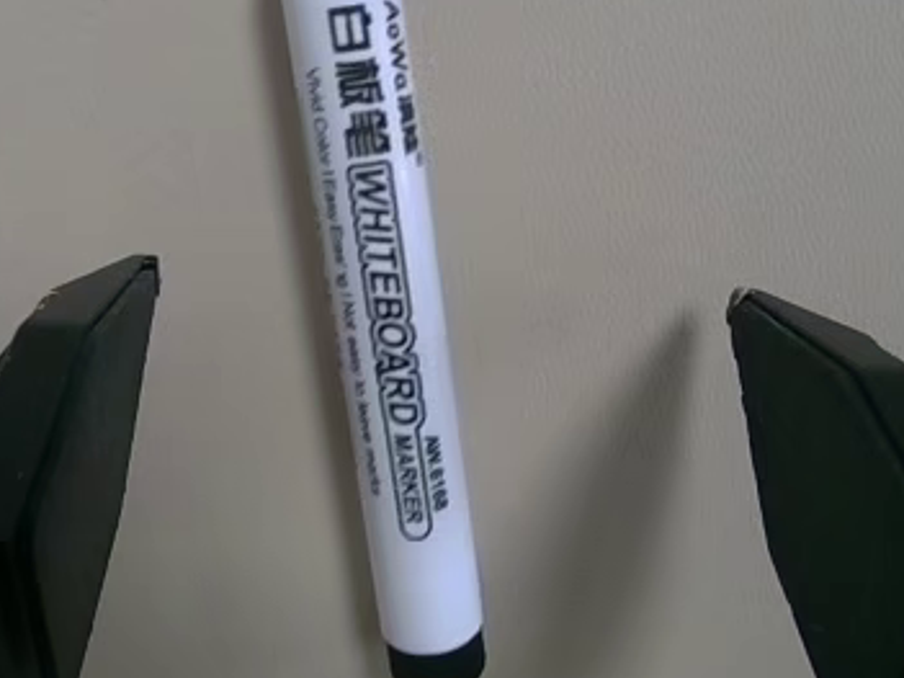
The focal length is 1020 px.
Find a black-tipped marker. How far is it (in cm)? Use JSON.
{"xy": [377, 385], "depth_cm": 13.2}
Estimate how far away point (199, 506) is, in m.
0.147
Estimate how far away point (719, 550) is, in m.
0.154
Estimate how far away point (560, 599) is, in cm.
15.5
